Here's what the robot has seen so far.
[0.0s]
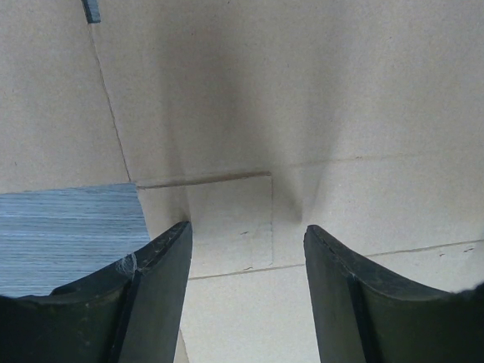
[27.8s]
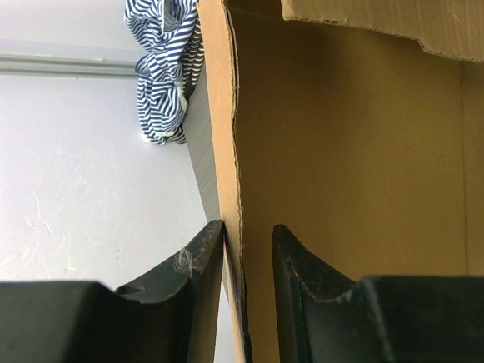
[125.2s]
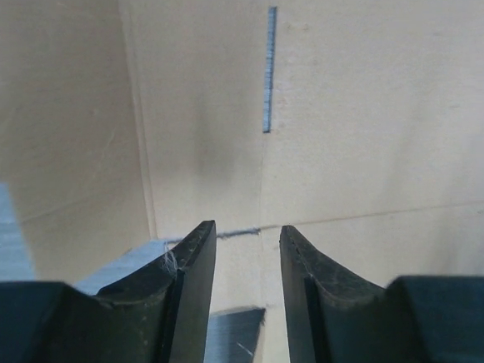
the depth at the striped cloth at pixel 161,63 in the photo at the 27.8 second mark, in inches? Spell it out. twenty-two inches
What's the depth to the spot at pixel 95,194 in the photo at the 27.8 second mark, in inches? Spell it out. twenty-six inches
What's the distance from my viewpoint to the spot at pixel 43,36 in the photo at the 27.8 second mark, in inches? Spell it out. twenty-six inches
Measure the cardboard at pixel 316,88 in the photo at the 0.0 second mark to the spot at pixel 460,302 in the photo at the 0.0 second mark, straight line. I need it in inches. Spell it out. four inches
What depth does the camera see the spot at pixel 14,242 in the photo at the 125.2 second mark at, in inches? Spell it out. seven inches
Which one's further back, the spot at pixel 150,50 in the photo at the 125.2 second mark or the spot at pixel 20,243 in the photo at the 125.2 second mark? the spot at pixel 20,243 in the photo at the 125.2 second mark
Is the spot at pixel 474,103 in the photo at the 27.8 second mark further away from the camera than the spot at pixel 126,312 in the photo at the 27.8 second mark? yes
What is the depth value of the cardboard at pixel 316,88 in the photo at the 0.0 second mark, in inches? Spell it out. five inches
